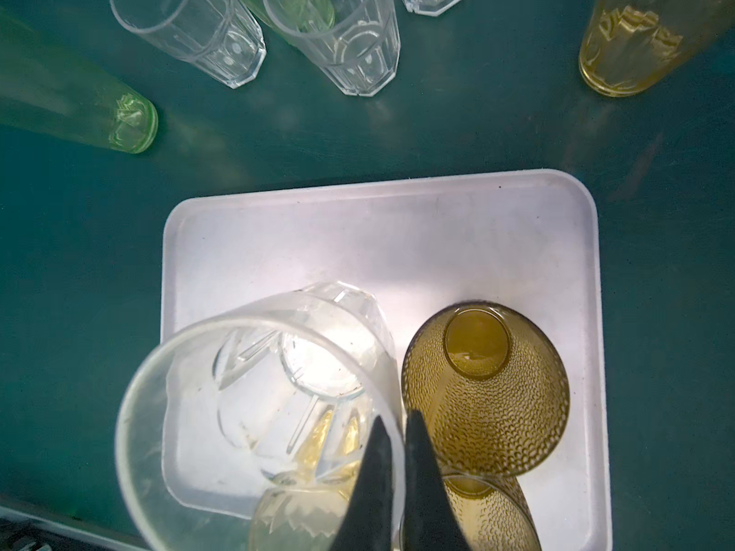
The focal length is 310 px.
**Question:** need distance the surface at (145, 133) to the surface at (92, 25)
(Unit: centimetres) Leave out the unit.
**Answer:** 17.0

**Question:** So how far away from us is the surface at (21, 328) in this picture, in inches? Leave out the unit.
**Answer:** 15.7

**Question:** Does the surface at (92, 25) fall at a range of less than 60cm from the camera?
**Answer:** Yes

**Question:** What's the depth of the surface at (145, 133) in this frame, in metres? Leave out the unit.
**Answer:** 0.334

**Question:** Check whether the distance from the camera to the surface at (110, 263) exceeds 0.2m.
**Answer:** Yes

